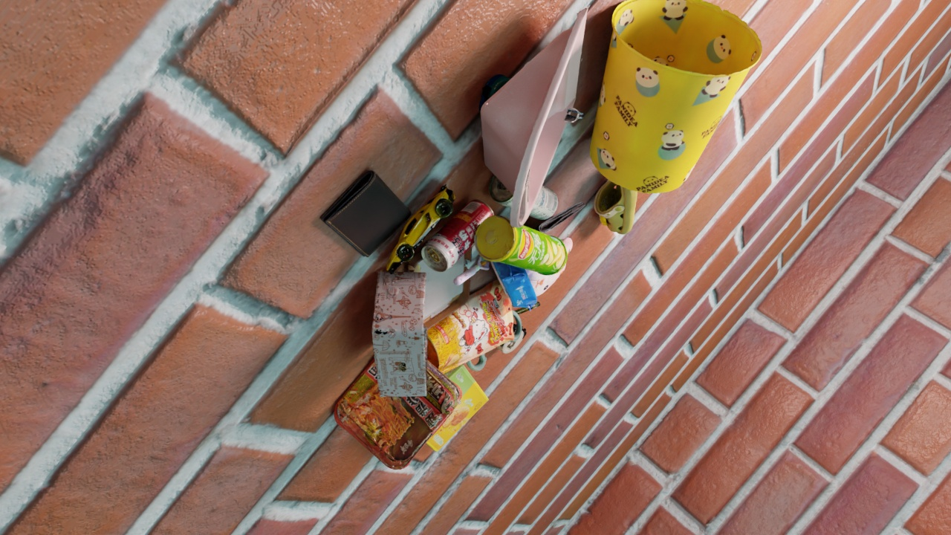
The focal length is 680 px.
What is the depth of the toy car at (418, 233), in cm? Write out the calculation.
Edges: (452, 191), (386, 268)
True span ≈ 15.0 cm
Apparent span = √((452 − 386)² + (268 − 191)²) = 101 px
Distance = focal length × true span ÷ apparent span = 680 × 15.0 ÷ 101 = 101.0 cm
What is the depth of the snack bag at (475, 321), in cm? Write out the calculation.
Edges: (428, 357), (512, 307)
True span ≈ 18.2 cm
Apparent span = √((512 − 428)² + (357 − 307)²) = 98 px
Distance = focal length × true span ÷ apparent span = 680 × 18.2 ÷ 98 = 126.3 cm
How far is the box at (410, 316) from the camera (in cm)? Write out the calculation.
Edges: (422, 263), (407, 396)
True span ≈ 21.7 cm
Apparent span = √((422 − 407)² + (396 − 263)²) = 134 px
Distance = focal length × true span ÷ apparent span = 680 × 21.7 ÷ 134 = 110.1 cm
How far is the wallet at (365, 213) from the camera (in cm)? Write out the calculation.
Edges: (391, 189), (342, 239)
True span ≈ 9.7 cm
Apparent span = √((391 − 342)² + (239 − 189)²) = 70 px
Distance = focal length × true span ÷ apparent span = 680 × 9.7 ÷ 70 = 94.2 cm
